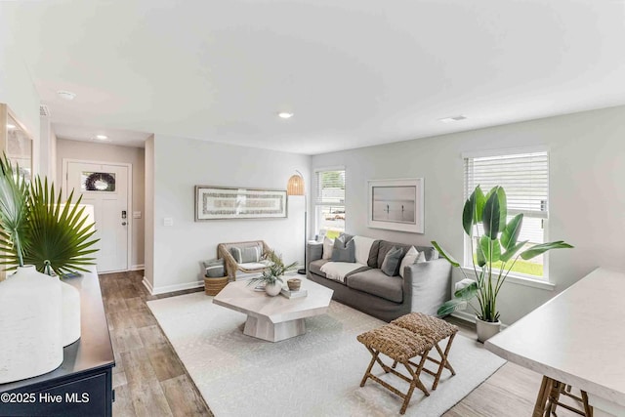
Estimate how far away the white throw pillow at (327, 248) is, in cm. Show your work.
Edge pixels: (328, 237), (326, 259)
True size ≈ 37.1 cm
Size in the image = √((328 − 326)² + (259 − 237)²) = 22 px
Focal length ≈ 310 px
Distance from the camera = focal length × true size / size in the image = 310 × 37.1 / 22 = 522.8 cm
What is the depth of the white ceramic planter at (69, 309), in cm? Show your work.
Edge pixels: (68, 283), (69, 345)
True size ≈ 27.4 cm
Size in the image = √((69 − 68)² + (345 − 283)²) = 62 px
Distance from the camera = focal length × true size / size in the image = 310 × 27.4 / 62 = 137.0 cm
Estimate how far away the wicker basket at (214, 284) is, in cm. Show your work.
Edge pixels: (203, 282), (229, 282)
True size ≈ 38.8 cm
Size in the image = 229 − 203 = 26 px
Distance from the camera = focal length × true size / size in the image = 310 × 38.8 / 26 = 462.6 cm
